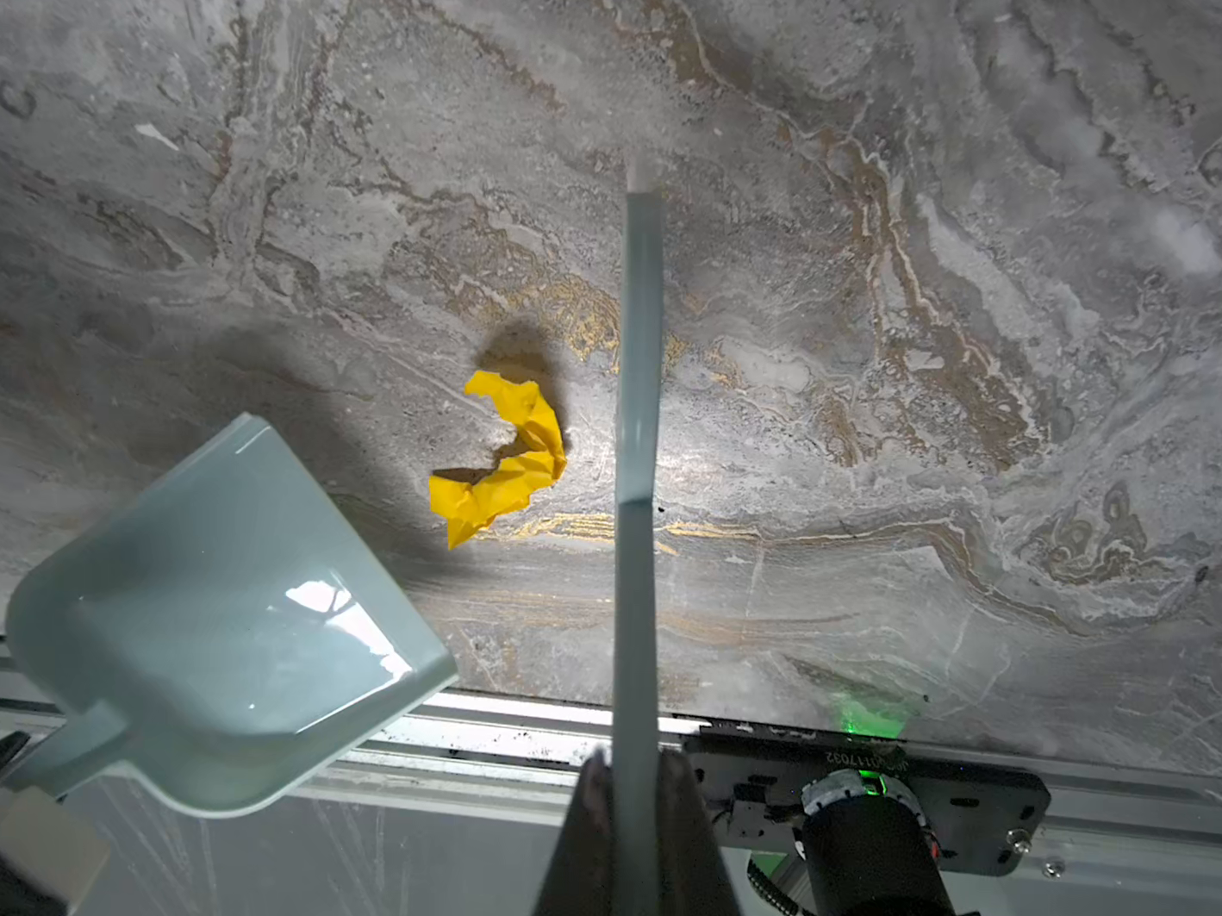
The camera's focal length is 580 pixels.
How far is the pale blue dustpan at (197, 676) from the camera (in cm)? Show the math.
Real size ~ 12.3 cm
Opposite edges: (89, 530), (282, 792)
Apparent size = sqrt((282 - 89)**2 + (792 - 530)**2) = 325 px
Depth = focal length * real size / apparent size = 580 * 12.3 / 325 = 22.0 cm
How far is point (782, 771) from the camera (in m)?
0.311
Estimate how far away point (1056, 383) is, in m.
0.233
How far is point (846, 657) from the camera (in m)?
0.292
